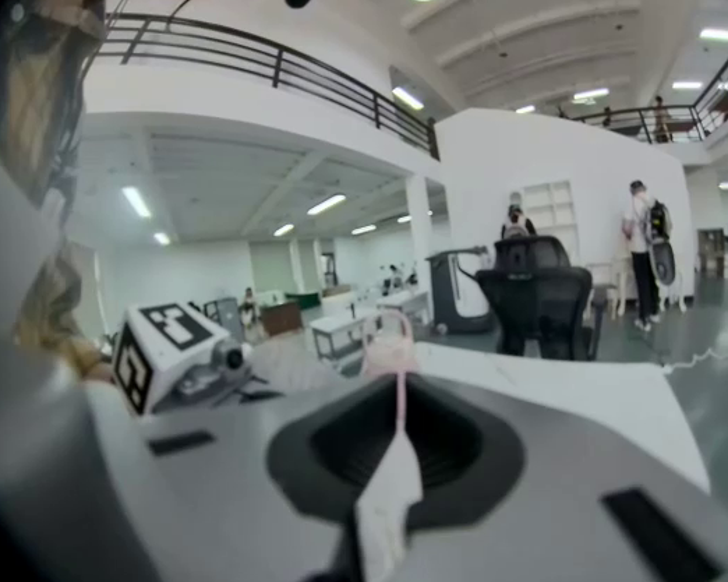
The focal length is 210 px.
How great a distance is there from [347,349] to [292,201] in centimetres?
309.3

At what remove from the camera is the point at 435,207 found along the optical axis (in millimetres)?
4520

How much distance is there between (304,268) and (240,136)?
4561 millimetres

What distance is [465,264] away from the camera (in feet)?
7.274

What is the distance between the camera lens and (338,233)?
5.856 metres

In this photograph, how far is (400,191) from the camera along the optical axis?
407.2 centimetres

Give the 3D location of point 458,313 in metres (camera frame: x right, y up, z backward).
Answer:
(1.109, -0.282, -2.336)

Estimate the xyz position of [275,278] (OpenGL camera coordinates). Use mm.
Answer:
(-2577, 336, -6037)

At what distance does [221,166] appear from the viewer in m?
2.311

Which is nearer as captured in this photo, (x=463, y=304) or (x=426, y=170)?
(x=463, y=304)

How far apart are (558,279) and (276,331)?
4957mm

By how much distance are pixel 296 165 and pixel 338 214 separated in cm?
248.4

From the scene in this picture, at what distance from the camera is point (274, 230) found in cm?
536.4

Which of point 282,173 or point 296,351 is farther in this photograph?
point 282,173

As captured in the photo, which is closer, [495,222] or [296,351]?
[296,351]

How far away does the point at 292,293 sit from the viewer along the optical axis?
247.30 inches

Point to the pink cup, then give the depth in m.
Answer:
(388, 341), 0.390 m

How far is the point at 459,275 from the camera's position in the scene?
2.255 m
